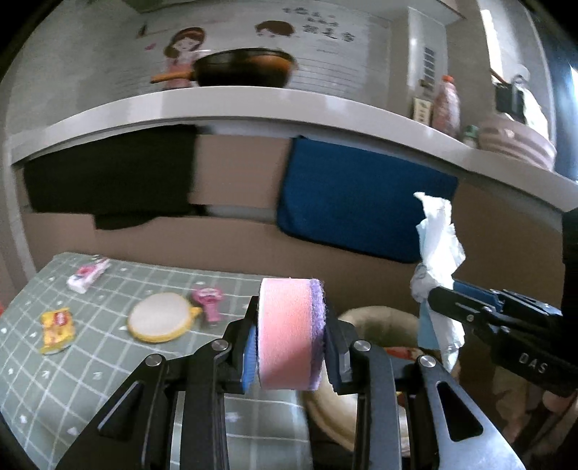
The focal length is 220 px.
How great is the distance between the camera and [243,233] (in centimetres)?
41.0

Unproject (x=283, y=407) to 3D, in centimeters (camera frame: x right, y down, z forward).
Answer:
(-0.8, 18.8, 20.6)

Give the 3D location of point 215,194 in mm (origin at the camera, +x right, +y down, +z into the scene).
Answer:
(-133, -88, 373)

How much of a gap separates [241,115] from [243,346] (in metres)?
0.327

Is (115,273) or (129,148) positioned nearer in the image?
(129,148)

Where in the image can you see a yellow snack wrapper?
(58, 328)

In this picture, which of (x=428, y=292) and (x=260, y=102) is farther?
(x=260, y=102)

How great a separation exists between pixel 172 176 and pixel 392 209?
413mm

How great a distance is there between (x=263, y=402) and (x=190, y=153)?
15.08 inches

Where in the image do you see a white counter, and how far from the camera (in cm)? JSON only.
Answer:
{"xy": [253, 105], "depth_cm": 29.0}

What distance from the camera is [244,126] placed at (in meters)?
0.331

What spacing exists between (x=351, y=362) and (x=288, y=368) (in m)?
0.031

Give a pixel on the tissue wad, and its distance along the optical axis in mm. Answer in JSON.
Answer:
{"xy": [439, 253], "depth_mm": 141}

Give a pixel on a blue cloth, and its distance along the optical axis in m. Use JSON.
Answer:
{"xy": [353, 202], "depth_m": 0.388}

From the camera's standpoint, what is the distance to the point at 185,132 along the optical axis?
0.314 meters

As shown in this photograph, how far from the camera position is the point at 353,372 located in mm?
68

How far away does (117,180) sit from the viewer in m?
0.326

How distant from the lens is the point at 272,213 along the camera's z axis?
0.399 meters

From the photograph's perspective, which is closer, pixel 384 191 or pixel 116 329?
pixel 116 329

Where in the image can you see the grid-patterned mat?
(90, 361)

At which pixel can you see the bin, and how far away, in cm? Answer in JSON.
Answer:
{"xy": [382, 317], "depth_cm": 33.6}

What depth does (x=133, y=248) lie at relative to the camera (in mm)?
404

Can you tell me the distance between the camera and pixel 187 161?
0.333 meters
